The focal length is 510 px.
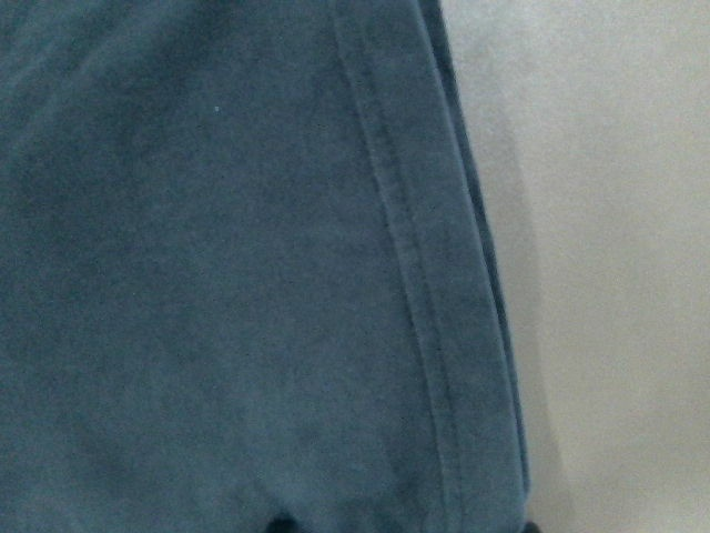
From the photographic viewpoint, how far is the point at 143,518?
0.487 ft

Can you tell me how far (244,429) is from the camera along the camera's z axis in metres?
0.142

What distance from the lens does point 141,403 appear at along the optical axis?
0.480 feet

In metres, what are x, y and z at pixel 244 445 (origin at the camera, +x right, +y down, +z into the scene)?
(-0.031, 0.050, 0.142)

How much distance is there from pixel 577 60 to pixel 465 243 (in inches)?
2.22

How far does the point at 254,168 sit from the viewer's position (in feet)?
0.450

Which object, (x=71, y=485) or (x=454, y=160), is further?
(x=71, y=485)

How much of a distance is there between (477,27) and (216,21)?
69 mm

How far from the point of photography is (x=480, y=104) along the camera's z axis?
136 mm

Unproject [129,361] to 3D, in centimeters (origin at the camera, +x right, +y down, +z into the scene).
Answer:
(-6.5, 2.8, 14.6)

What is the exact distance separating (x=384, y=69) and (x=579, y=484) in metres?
0.122

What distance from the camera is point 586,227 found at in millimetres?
135

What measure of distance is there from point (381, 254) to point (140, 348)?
74 mm

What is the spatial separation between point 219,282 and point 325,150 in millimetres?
46

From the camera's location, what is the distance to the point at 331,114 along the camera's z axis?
0.132 meters

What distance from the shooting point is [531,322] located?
0.453ft

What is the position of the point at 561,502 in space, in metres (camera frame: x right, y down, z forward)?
(0.056, 0.065, 0.140)

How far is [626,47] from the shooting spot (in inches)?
5.17

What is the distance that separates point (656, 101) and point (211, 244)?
0.403 ft
